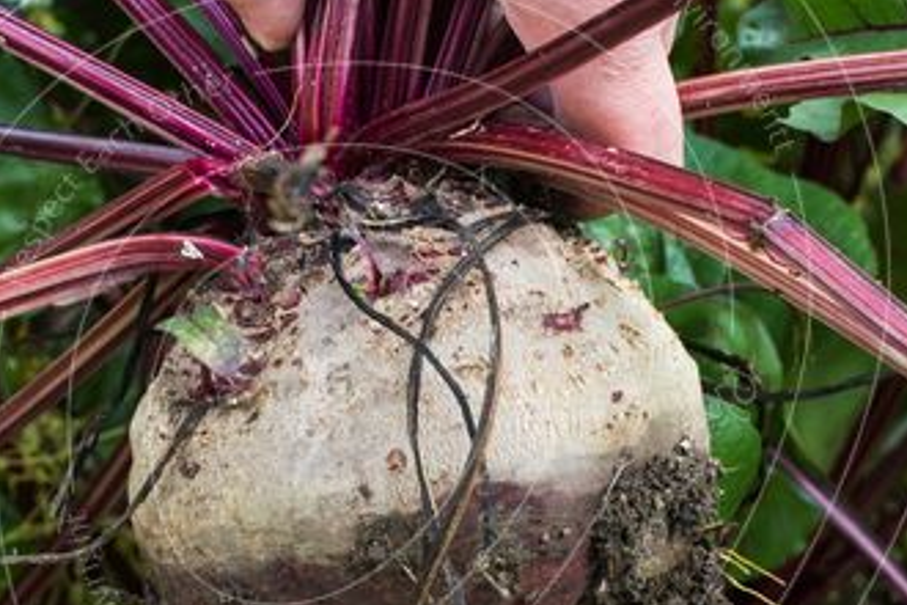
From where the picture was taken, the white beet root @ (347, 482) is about 57.5 centimetres away.
